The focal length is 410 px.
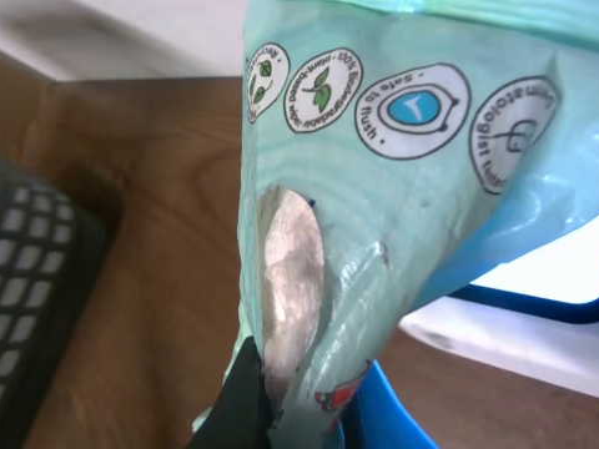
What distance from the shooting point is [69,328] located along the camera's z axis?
0.419 m

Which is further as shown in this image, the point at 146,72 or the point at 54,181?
the point at 54,181

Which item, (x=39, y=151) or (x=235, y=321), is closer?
(x=235, y=321)

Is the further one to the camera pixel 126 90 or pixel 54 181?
pixel 54 181

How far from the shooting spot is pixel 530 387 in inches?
7.24

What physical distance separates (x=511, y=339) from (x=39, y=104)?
2.736ft

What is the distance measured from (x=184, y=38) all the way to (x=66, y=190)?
302mm

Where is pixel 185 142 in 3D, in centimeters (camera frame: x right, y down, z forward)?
(-11.6, -8.3, 40.8)

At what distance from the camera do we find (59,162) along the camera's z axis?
0.587m

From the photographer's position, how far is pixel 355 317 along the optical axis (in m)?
0.067

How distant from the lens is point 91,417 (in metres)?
0.365

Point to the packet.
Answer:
(397, 149)

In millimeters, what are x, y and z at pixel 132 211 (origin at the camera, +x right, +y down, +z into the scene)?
(-178, -14, 428)

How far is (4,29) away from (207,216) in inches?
18.87

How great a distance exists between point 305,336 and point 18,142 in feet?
2.772

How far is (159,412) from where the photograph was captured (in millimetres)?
317

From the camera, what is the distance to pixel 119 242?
1.395 feet

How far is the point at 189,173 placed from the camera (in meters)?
0.389

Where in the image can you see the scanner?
[572,299]
